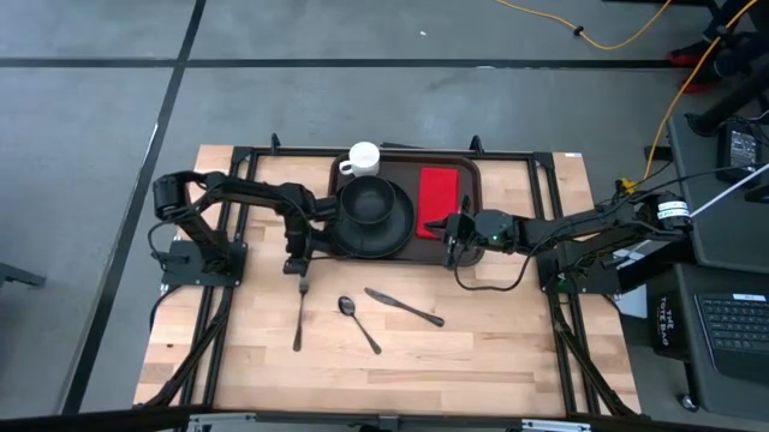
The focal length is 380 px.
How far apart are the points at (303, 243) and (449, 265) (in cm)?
35.8
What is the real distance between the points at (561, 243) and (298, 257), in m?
0.641
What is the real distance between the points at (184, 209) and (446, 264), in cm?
54.5
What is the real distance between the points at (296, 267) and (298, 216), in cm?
12.5
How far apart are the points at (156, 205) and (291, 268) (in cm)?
31.7
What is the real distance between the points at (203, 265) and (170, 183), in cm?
32.3
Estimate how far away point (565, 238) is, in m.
0.786
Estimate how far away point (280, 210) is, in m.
0.833
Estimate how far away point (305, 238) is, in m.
0.940
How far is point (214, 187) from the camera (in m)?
0.706
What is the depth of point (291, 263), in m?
0.901
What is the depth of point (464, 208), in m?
0.907
